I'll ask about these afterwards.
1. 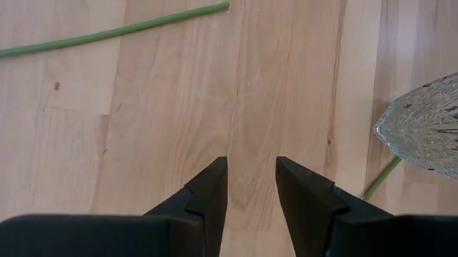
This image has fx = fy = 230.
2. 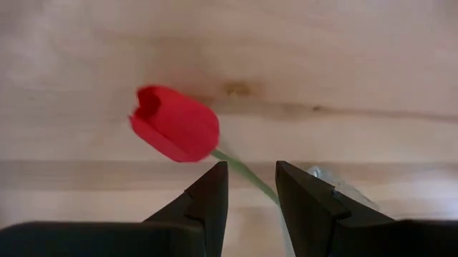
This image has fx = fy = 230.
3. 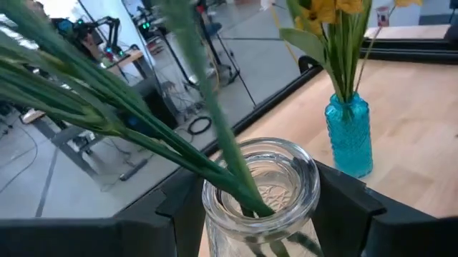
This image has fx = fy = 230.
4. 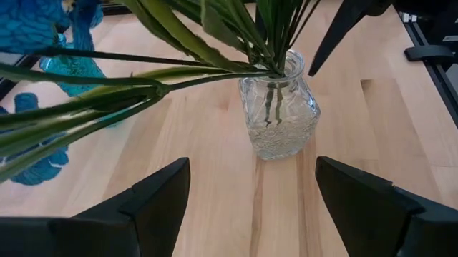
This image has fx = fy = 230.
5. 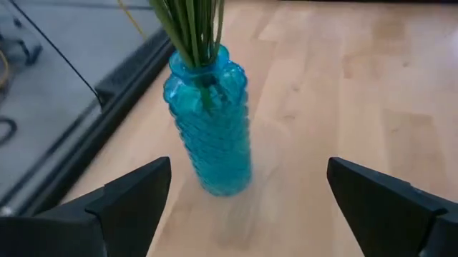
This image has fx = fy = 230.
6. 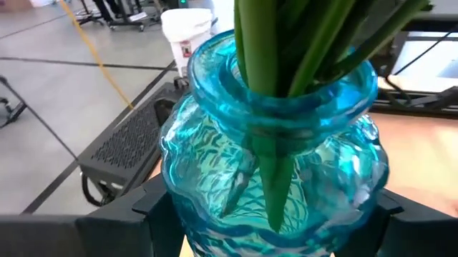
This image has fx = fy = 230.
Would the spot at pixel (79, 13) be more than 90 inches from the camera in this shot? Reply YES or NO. YES.
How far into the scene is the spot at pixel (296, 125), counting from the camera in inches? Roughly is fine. 2 inches.
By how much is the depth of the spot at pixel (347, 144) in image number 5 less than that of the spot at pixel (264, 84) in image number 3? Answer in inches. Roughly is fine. 92 inches.
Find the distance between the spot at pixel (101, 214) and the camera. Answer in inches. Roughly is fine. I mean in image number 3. 75 inches.
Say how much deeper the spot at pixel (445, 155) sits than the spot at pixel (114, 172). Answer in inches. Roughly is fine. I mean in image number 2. 2 inches.
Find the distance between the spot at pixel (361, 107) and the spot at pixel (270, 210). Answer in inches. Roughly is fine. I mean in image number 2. 4 inches.
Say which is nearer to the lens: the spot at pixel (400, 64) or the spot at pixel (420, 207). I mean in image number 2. The spot at pixel (400, 64).
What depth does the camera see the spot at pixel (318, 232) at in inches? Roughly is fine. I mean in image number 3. 3 inches.
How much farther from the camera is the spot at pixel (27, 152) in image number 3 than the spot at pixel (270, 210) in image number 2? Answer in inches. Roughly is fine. 127 inches.
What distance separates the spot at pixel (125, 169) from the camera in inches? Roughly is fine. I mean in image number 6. 31 inches.
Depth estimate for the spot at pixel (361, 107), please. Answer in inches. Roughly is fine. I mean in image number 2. 6 inches.
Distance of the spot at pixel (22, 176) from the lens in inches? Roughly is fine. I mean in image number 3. 123 inches.
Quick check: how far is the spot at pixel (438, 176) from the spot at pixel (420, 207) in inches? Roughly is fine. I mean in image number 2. 2 inches.
